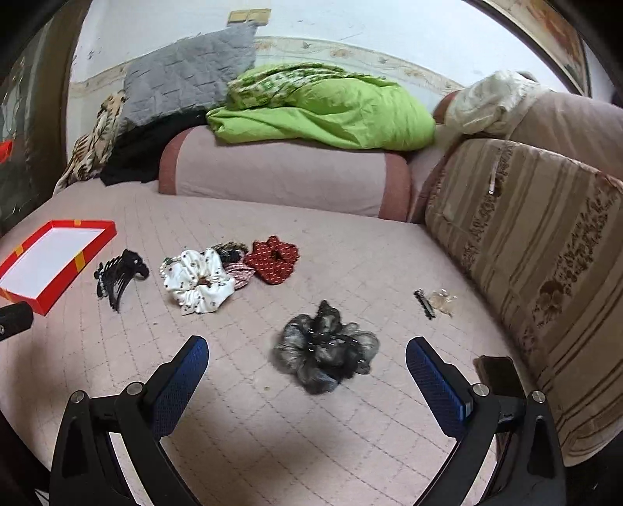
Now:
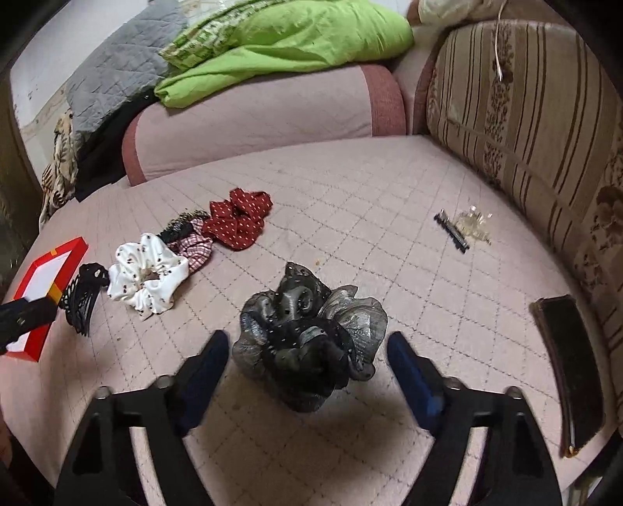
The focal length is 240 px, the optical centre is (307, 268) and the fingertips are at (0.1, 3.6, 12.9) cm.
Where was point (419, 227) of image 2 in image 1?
[402, 297]
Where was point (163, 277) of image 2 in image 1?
[218, 287]
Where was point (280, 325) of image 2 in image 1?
[320, 333]
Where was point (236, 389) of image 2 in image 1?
[269, 377]
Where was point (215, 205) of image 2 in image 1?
[258, 245]
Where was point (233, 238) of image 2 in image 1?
[270, 274]
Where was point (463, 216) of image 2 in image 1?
[435, 295]
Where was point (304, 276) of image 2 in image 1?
[335, 309]
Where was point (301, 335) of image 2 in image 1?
[330, 343]
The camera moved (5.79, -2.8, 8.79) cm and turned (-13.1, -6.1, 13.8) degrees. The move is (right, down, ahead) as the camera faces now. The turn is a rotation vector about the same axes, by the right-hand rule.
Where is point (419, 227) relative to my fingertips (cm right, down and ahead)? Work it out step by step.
Match in image 1: (402, 297)
Lens distortion: too large to triangulate
Estimated depth ≈ 24.9 cm
Right of the camera ≈ 12.8 cm
Down from the camera ≈ -4.7 cm
From the fingertips = (right, down, depth) − fingertips = (12.8, -4.7, 24.9) − (0.1, 3.6, 12.9) = (12.7, -8.3, 12.0) cm
Between the fingers? no
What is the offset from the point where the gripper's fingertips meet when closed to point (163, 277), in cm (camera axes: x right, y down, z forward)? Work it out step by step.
Match in image 1: (218, 287)
Lens distortion: too large to triangulate
Estimated depth ≈ 19.2 cm
Right of the camera ≈ -13.3 cm
Down from the camera ≈ 0.9 cm
From the fingertips = (right, down, depth) − fingertips = (-13.3, 0.9, 19.2) − (0.1, 3.6, 12.9) = (-13.4, -2.7, 6.3) cm
Between the fingers? no
